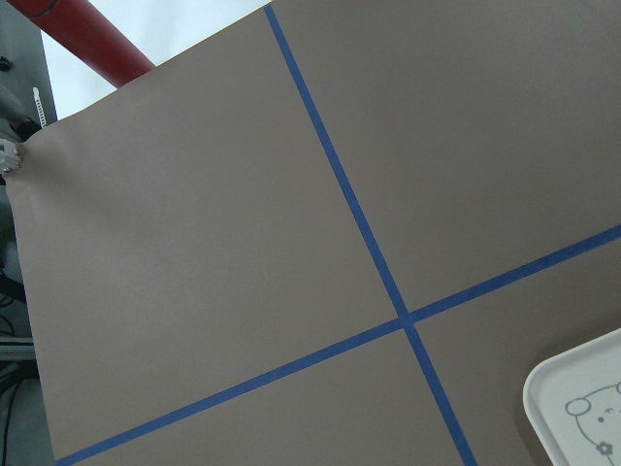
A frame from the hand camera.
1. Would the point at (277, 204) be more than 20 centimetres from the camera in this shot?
yep
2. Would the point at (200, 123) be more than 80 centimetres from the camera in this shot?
nope
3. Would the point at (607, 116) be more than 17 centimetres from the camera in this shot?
yep
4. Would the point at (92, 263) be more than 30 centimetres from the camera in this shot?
yep
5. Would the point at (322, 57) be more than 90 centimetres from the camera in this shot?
nope
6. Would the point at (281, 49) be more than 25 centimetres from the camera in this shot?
yep
